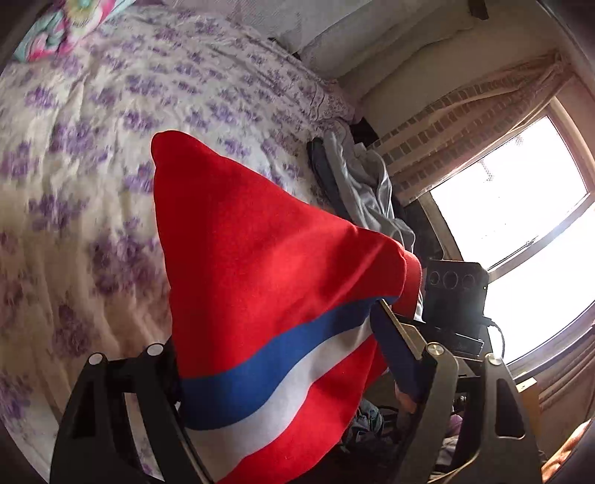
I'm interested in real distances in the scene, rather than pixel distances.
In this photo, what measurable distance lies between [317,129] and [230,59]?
15.68 inches

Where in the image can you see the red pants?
[260,261]

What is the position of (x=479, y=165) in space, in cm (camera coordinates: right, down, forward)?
(93.7, -40.4, 83.0)

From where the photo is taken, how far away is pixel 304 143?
58.8 centimetres

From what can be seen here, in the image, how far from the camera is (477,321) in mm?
183

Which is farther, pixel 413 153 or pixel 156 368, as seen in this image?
pixel 413 153

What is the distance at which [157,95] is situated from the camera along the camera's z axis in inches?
9.80

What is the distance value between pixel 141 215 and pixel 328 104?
2.583 feet

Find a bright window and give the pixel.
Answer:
(521, 223)

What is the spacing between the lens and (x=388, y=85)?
2.717 feet

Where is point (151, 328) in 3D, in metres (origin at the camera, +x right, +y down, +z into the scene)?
(-0.112, 0.066, 0.145)

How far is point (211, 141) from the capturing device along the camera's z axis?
0.302 metres

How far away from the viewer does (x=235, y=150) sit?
1.101ft

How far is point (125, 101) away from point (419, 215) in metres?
1.025

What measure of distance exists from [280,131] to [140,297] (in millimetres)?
481

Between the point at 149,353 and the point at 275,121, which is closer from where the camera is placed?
the point at 149,353

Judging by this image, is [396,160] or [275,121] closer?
[275,121]

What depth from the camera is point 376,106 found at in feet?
2.886

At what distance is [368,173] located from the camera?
631 mm
